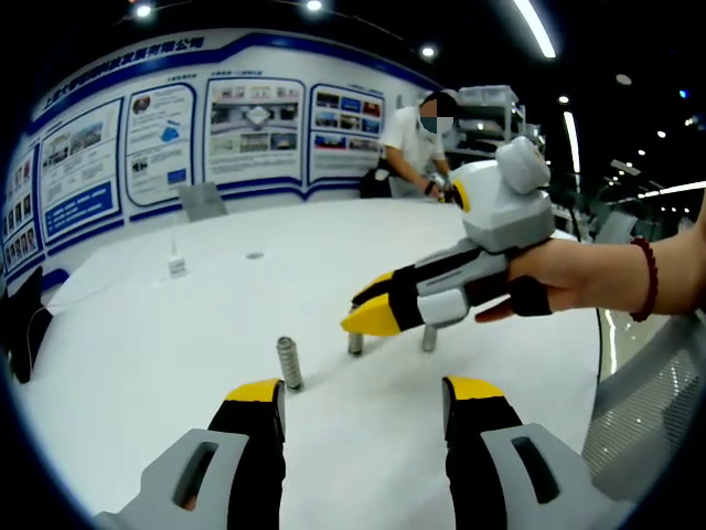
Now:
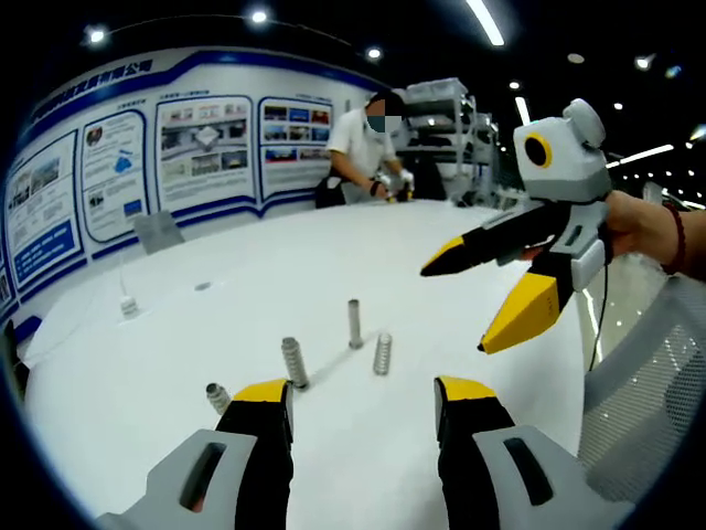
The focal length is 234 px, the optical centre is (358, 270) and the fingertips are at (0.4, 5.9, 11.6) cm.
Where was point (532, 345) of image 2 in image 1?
[550, 348]
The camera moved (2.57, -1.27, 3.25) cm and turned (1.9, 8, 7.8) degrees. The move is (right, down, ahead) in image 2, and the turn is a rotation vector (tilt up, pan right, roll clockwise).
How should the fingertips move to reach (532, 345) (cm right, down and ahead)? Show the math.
Same point in image 1: (550, 348)
Lens distortion: too large to triangulate
Depth by eye ≈ 22.2 cm
Right of the camera ≈ 21.6 cm
Down from the camera ≈ 9.2 cm
From the fingertips = (right, down, depth) − fingertips = (21.6, 9.2, 22.2) − (0.4, 5.9, 11.6) = (21.2, 3.3, 10.6) cm
Would closing now pinch that exact spot? no
